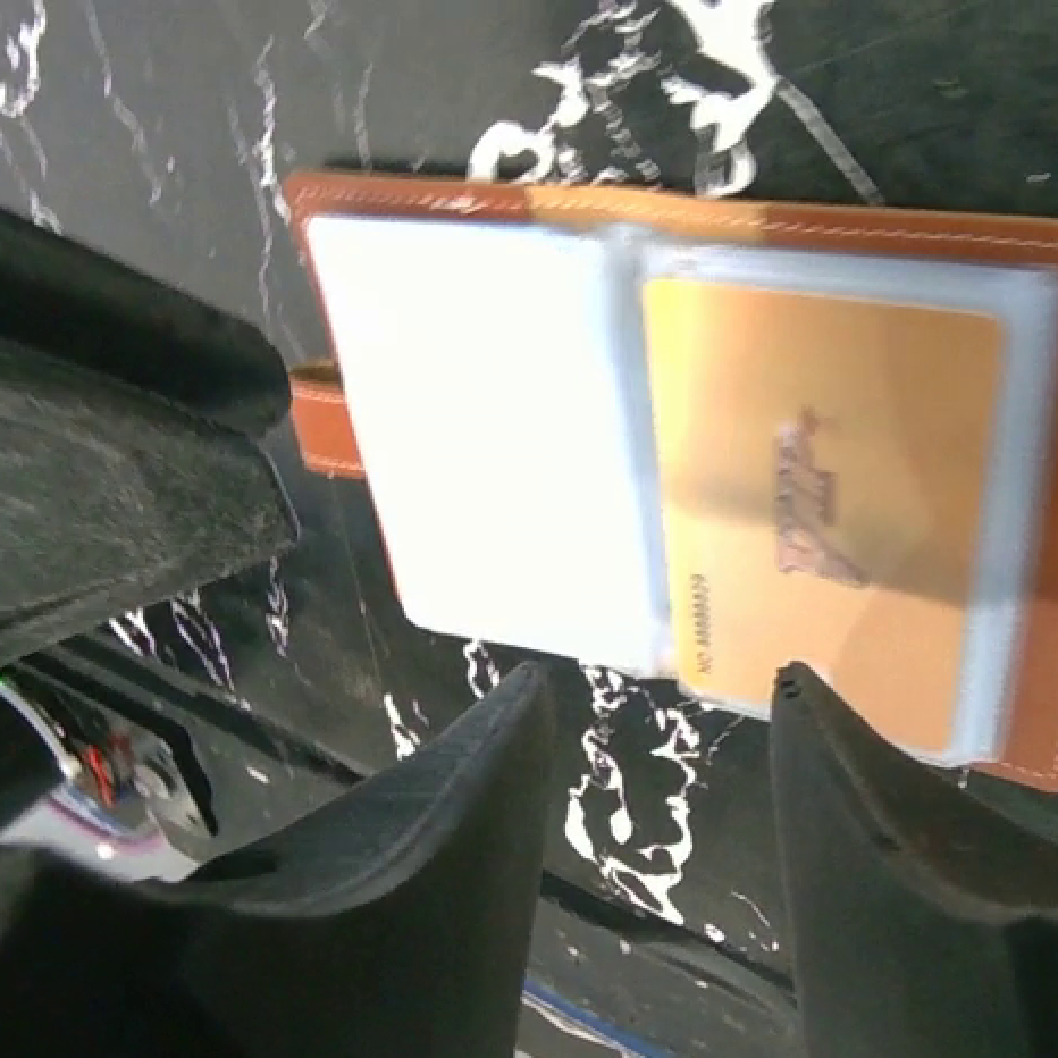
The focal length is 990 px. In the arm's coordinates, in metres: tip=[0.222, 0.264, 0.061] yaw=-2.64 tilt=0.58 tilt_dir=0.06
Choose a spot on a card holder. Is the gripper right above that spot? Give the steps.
Card holder: pixel (759, 430)
Going straight down, the gripper lands at: (759, 560)
Error right in the picture ≈ -0.002 m
Error up in the picture ≈ 0.026 m
Picture right, in the arm's axes = (cos(yaw), sin(yaw)) = (cos(-2.64), sin(-2.64)) = (-0.877, -0.481)
Picture up, in the arm's axes = (-sin(yaw), cos(yaw)) = (0.481, -0.877)
Move = error right · picture right + error up · picture up = -0.002 · (-0.877, -0.481) + 0.026 · (0.481, -0.877) = (0.014, -0.022) m
Target = tip + move = (0.222, 0.264) + (0.014, -0.022) = (0.236, 0.242) m
Distance to move = √(0.014² + (-0.022)²) = 0.026 m
Lined up (within 0.02 m)? 0.026 ≥ 0.02, so no
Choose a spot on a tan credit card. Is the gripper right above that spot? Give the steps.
Tan credit card: pixel (827, 396)
Going straight down, the gripper lands at: (759, 560)
Error right in the picture ≈ 0.008 m
Error up in the picture ≈ 0.034 m
Picture right, in the arm's axes = (cos(yaw), sin(yaw)) = (cos(-2.64), sin(-2.64)) = (-0.877, -0.481)
Picture up, in the arm's axes = (-sin(yaw), cos(yaw)) = (0.481, -0.877)
Move = error right · picture right + error up · picture up = 0.008 · (-0.877, -0.481) + 0.034 · (0.481, -0.877) = (0.009, -0.034) m
Target = tip + move = (0.222, 0.264) + (0.009, -0.034) = (0.231, 0.230) m
Distance to move = √(0.009² + (-0.034)²) = 0.035 m
Lined up (within 0.02 m)? 0.035 ≥ 0.02, so no
